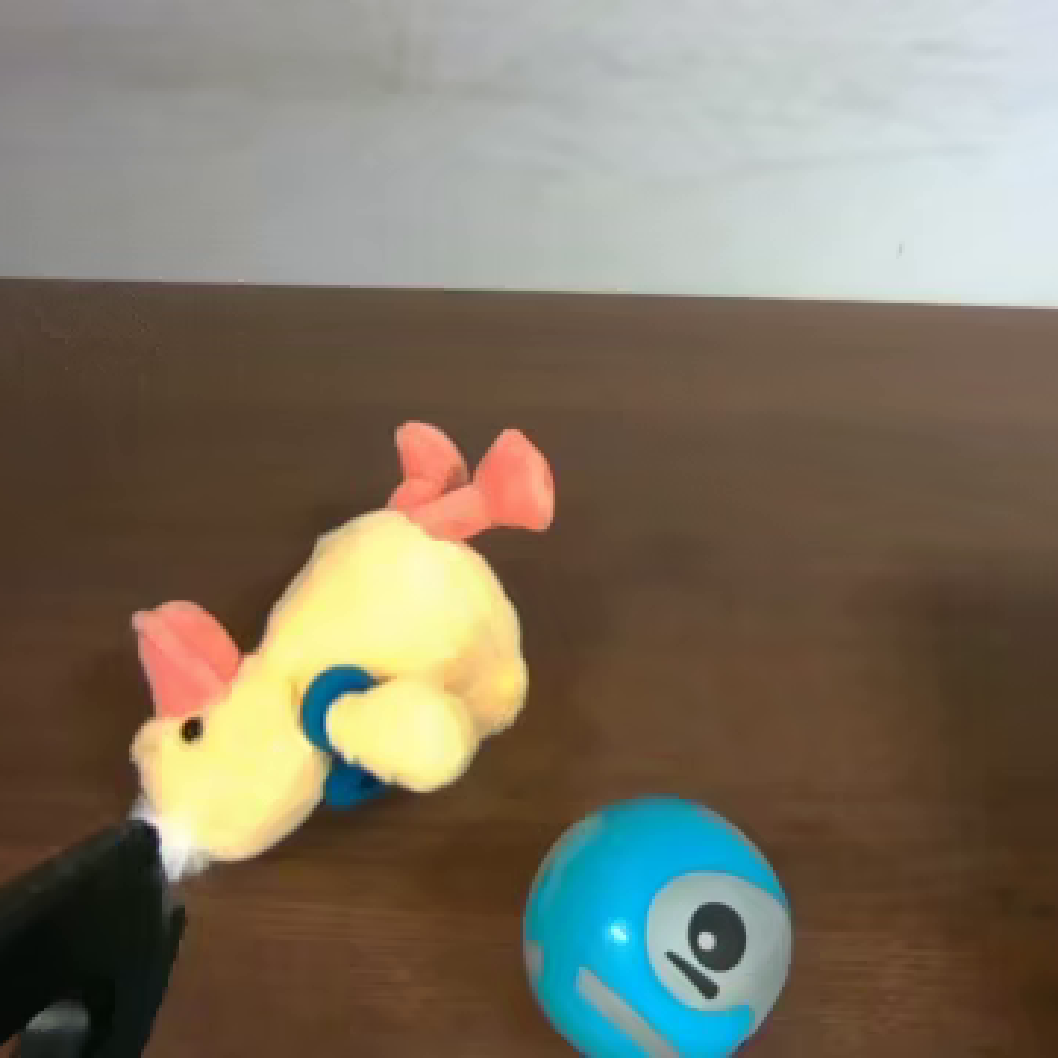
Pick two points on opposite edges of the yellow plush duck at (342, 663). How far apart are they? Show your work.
Real size ~ 13.3 cm
Edges: (138, 808), (551, 516)
Size in the image = sqrt((551 - 138)**2 + (808 - 516)**2) = 506 px
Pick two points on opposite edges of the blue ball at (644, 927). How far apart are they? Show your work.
Real size ~ 5.4 cm
Edges: (527, 927), (789, 927)
Size in the image = 789 - 527 = 262 px
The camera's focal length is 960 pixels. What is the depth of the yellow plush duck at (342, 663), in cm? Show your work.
Distance = focal length * real size / size in the image = 960 * 13.3 / 506 = 25.2 cm
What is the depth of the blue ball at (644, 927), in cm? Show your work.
Distance = focal length * real size / size in the image = 960 * 5.4 / 262 = 19.8 cm
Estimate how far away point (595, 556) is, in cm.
37.8
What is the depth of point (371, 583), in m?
0.265
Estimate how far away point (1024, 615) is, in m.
0.354
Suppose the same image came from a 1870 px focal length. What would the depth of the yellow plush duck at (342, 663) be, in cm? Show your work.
Distance = focal length * real size / size in the image = 1870 * 13.3 / 506 = 49.2 cm
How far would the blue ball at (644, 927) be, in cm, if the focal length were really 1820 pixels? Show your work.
Distance = focal length * real size / size in the image = 1820 * 5.4 / 262 = 37.5 cm
